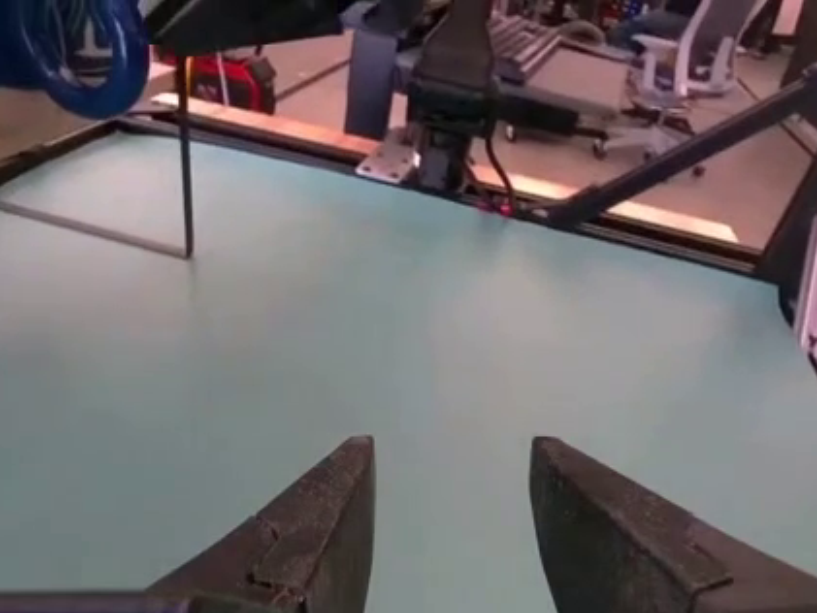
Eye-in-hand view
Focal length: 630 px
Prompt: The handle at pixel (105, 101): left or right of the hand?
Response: My answer: left.

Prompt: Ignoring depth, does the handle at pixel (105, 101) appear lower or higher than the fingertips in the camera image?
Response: The handle at pixel (105, 101) is higher in the camera image.

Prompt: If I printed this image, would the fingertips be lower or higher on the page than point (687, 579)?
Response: The fingertips are higher in the image.

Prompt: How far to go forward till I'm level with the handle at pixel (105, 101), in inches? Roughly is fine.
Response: Around 8 inches to go.

